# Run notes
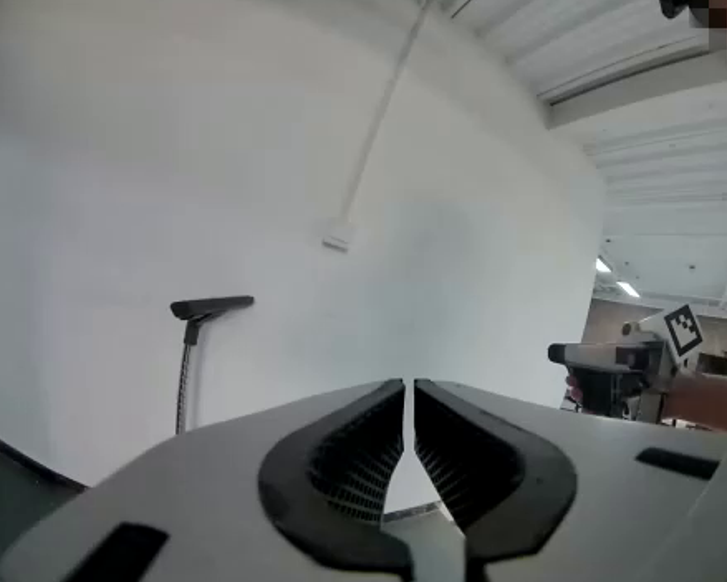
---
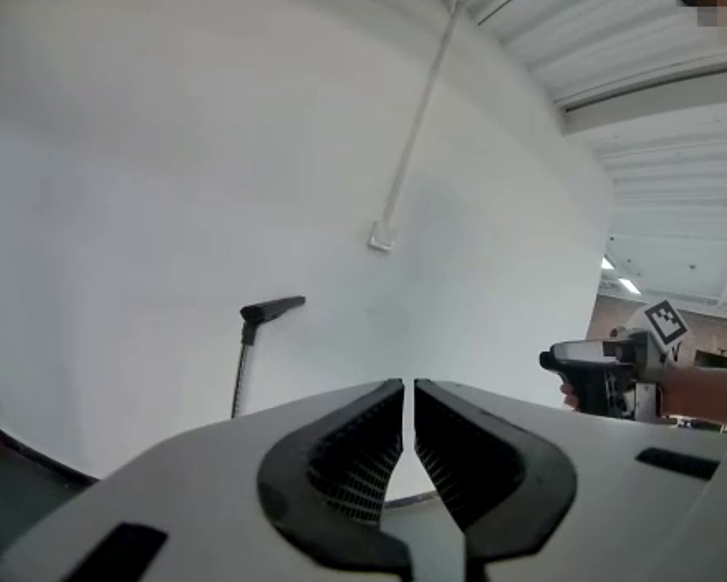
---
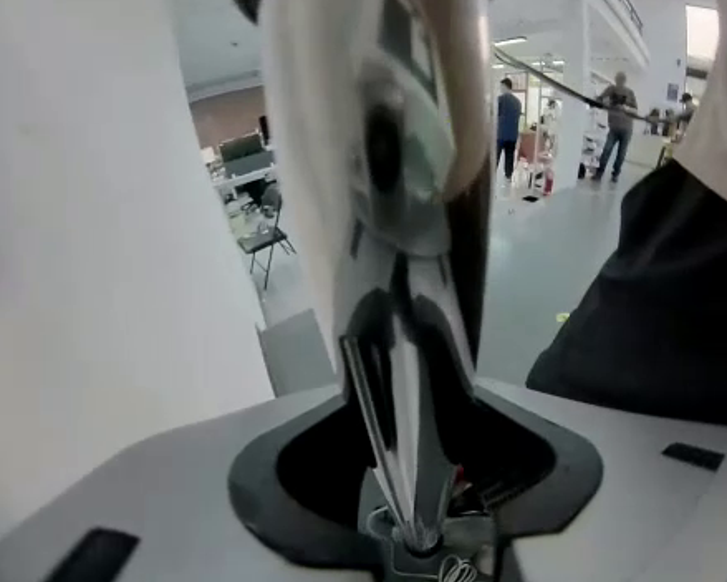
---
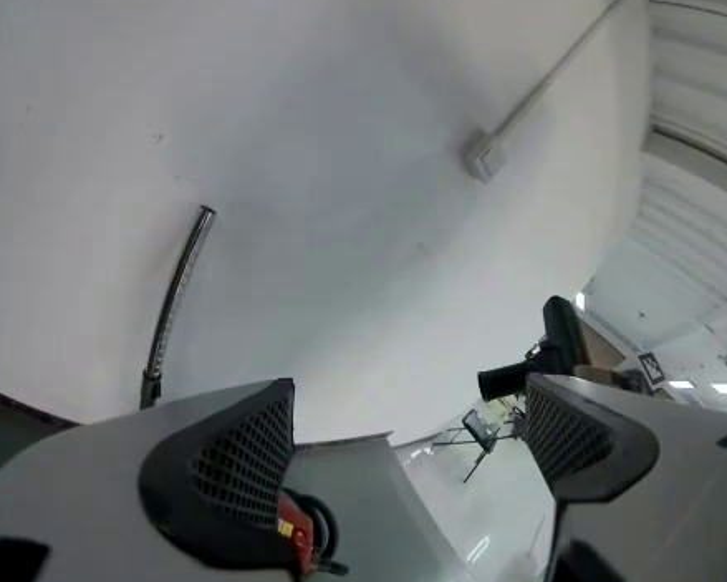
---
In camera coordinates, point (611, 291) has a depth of 2.785 m.
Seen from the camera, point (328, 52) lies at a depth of 0.288 m.
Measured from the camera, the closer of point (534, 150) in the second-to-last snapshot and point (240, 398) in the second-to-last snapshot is point (240, 398) in the second-to-last snapshot.
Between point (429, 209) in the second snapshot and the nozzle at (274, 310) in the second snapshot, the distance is 0.664 m.
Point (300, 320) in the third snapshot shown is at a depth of 1.460 m.
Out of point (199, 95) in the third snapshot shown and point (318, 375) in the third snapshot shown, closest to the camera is point (318, 375) in the third snapshot shown.
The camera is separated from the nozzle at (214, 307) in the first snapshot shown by 0.601 m.
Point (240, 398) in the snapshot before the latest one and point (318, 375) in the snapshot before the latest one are 0.549 m apart.
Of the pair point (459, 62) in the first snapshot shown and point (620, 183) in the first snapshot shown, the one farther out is point (620, 183) in the first snapshot shown.
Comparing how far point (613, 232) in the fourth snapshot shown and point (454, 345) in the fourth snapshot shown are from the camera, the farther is point (613, 232) in the fourth snapshot shown.
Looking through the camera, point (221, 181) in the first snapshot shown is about 0.694 m away.
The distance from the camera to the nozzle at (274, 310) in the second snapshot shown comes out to 0.627 m.
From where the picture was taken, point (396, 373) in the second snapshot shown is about 0.997 m away.
